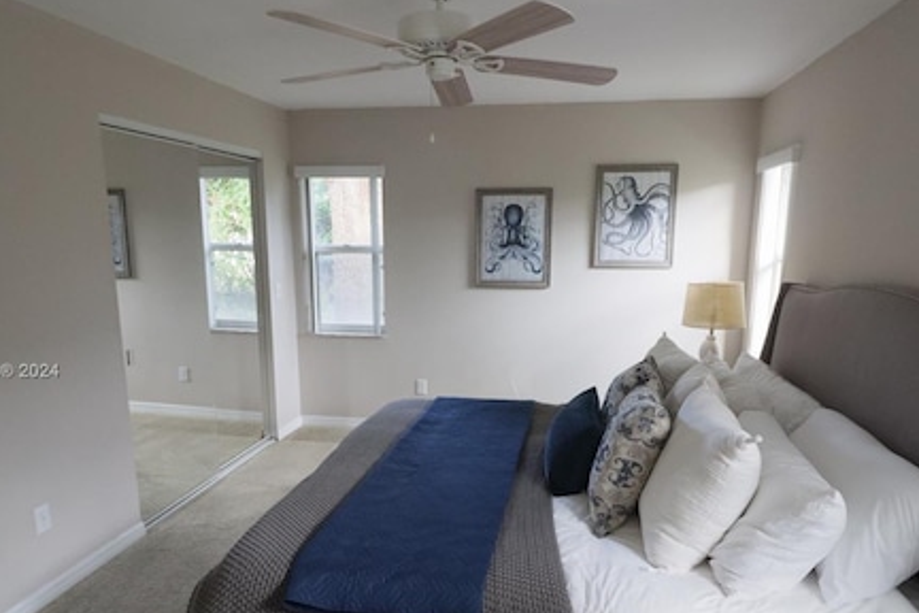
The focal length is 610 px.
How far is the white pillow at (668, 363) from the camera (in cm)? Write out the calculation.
Endpoints: (652, 346), (682, 375)
True span ≈ 18.6 cm
Span in the image = √((682 - 652)² + (375 - 346)²) = 42 px
Distance from the camera = focal length · true span / span in the image = 610 · 18.6 / 42 = 270.1 cm
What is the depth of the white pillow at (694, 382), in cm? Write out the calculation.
Endpoints: (665, 404), (730, 373)
True span ≈ 26.9 cm
Span in the image = √((730 - 665)² + (404 - 373)²) = 72 px
Distance from the camera = focal length · true span / span in the image = 610 · 26.9 / 72 = 227.9 cm
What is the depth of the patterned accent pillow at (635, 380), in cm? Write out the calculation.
Endpoints: (602, 402), (662, 380)
True span ≈ 26.1 cm
Span in the image = √((662 - 602)² + (402 - 380)²) = 64 px
Distance from the camera = focal length · true span / span in the image = 610 · 26.1 / 64 = 248.8 cm
